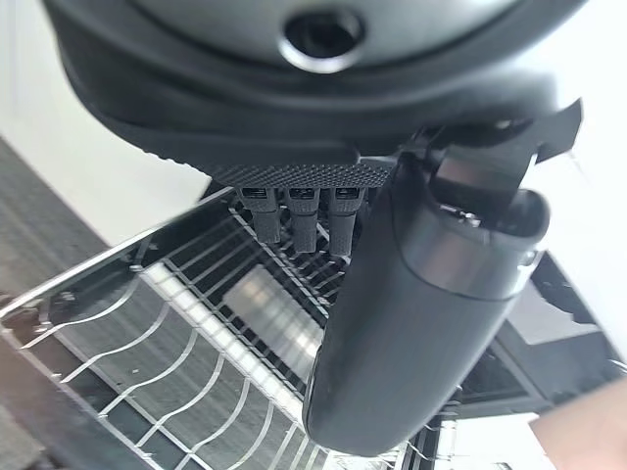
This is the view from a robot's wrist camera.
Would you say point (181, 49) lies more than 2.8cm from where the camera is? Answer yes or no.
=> Yes
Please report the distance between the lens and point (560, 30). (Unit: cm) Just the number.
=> 3.8
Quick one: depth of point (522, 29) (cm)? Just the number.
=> 3.9
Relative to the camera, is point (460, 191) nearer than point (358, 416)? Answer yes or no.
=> Yes
